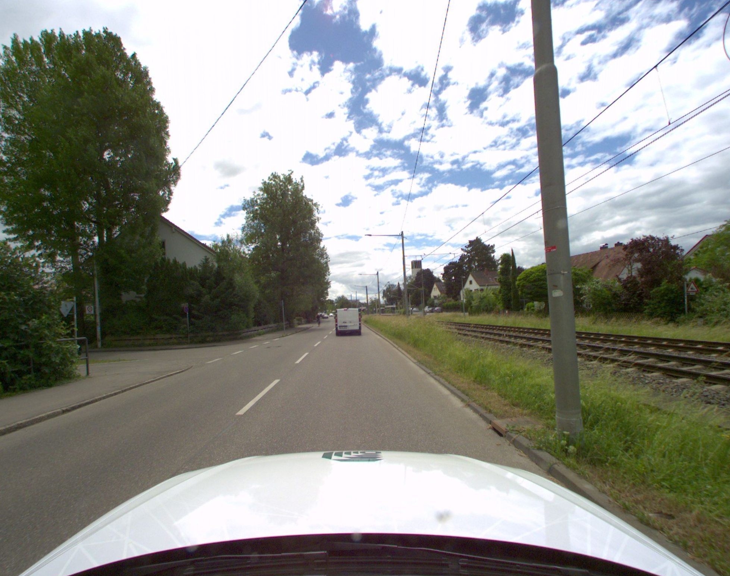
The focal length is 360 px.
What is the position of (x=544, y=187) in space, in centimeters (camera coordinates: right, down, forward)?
(189, -104, 403)

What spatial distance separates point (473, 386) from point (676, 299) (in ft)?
84.0

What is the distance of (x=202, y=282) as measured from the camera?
1080 inches

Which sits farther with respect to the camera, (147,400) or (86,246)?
(86,246)

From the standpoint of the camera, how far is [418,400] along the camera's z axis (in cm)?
613

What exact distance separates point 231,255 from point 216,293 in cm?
377

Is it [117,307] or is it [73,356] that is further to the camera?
[117,307]

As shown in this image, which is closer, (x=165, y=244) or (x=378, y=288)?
(x=165, y=244)

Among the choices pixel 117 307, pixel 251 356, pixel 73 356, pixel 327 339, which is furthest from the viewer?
pixel 117 307

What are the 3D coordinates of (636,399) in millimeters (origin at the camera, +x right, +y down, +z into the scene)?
(3767, 1552, 5160)

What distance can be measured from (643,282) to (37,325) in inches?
1281

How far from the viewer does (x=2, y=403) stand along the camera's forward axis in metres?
6.90

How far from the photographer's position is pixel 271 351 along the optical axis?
634 inches

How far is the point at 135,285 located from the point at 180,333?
613 centimetres

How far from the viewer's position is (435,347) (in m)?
11.9

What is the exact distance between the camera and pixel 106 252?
25612 mm

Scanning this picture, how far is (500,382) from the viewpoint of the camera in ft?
21.0

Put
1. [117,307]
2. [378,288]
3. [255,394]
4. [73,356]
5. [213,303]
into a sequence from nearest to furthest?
1. [255,394]
2. [73,356]
3. [213,303]
4. [117,307]
5. [378,288]

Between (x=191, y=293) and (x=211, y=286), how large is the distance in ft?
4.97

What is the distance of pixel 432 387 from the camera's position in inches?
285

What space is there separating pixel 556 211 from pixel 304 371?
7.42m

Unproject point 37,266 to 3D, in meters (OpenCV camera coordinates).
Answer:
(-8.68, -0.55, 9.19)

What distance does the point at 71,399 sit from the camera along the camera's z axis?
721 centimetres
